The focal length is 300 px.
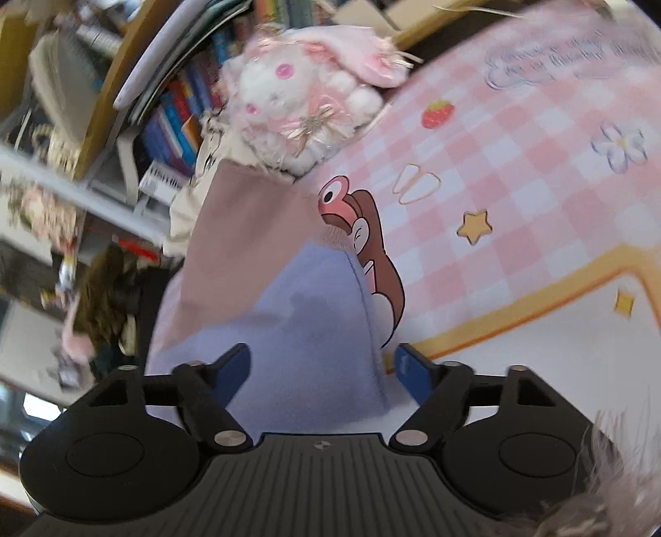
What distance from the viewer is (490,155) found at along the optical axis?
191mm

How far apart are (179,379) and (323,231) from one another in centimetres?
22.8

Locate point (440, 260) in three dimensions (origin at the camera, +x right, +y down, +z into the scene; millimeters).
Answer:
(81, -10, 196)

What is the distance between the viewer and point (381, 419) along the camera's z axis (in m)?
0.171

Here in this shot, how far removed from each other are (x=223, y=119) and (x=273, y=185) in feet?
0.641

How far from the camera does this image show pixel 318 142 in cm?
34.1

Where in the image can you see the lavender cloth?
(314, 331)

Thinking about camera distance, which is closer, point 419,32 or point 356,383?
point 356,383

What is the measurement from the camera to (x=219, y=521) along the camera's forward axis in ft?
0.112

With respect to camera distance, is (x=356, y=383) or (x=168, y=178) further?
(x=168, y=178)

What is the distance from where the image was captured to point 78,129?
0.342 meters

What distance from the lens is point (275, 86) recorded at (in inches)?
11.10

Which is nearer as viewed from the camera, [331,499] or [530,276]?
[331,499]

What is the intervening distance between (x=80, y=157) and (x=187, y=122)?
0.738 ft

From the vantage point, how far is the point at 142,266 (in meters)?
0.798

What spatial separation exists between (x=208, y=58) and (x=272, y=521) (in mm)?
517

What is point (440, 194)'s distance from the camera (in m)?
0.216

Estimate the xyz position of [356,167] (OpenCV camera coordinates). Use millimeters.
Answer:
(40, -115, 313)
